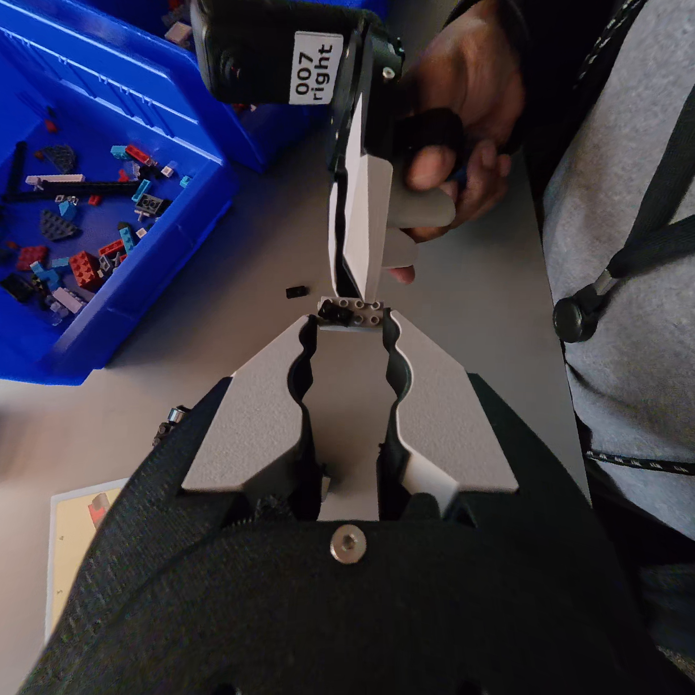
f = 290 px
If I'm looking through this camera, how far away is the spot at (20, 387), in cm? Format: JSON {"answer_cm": 25.1}
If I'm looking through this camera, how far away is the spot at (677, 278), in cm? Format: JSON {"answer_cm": 13.2}
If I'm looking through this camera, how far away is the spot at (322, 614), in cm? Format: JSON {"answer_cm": 4.3}
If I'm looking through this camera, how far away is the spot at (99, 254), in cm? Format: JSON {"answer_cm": 27.4}
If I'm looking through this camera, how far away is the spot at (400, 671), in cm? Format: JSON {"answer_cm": 3.8}
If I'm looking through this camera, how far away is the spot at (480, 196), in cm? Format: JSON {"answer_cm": 17.7}
